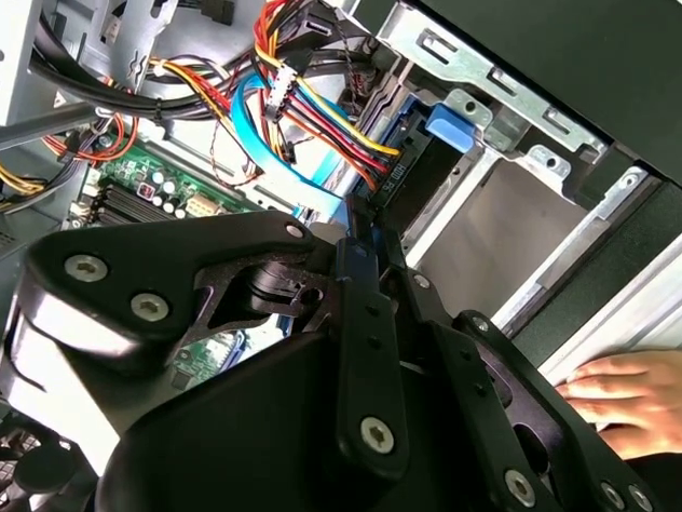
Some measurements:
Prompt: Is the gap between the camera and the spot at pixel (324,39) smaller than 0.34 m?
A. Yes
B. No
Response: A

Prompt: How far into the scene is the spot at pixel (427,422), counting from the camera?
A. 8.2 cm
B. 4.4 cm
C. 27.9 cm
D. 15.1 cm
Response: A

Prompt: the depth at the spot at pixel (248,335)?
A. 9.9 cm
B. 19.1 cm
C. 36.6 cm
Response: C

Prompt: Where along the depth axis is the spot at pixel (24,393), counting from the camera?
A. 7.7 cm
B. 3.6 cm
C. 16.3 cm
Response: A

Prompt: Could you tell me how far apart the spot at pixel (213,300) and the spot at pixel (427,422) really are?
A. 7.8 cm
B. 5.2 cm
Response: B

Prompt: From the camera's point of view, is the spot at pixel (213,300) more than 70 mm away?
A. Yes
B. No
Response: A

